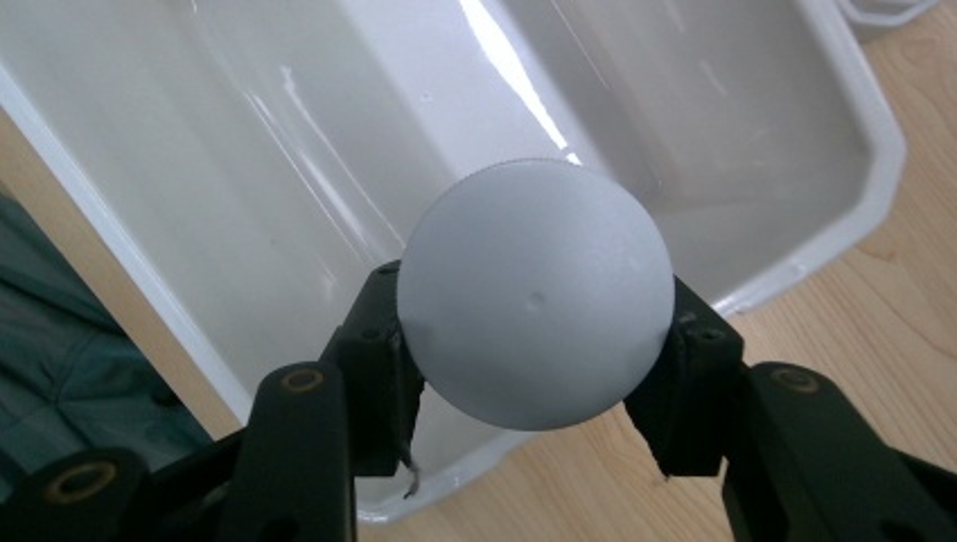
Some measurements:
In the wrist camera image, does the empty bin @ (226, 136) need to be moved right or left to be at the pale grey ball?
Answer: right
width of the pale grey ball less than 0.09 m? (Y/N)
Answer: Y
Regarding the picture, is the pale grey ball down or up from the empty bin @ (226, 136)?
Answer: down
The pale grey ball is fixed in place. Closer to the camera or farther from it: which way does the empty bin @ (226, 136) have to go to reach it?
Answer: closer
